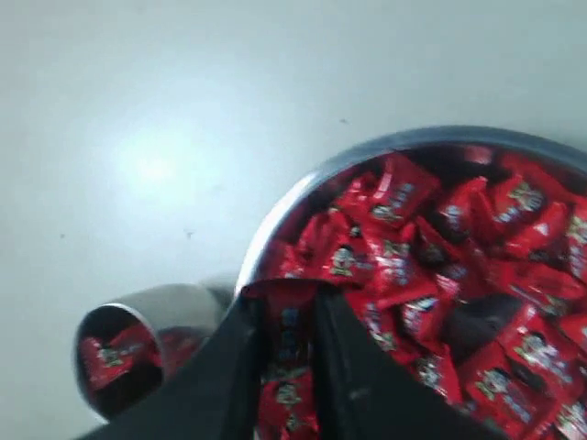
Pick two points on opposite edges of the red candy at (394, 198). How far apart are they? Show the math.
True size ≈ 3.4 cm
Edges: (378, 223), (417, 166)
Size in pixels = sqrt((417 - 378)^2 + (223 - 166)^2) = 69 px
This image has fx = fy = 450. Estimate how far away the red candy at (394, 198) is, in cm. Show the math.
Depth = focal length * true size / size in pixels = 450 * 3.4 / 69 = 22.2 cm
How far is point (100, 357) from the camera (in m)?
0.257
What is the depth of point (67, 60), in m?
0.369
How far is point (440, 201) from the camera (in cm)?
22.7
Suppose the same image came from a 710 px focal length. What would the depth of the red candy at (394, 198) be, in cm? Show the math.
Depth = focal length * true size / size in pixels = 710 * 3.4 / 69 = 35.0 cm
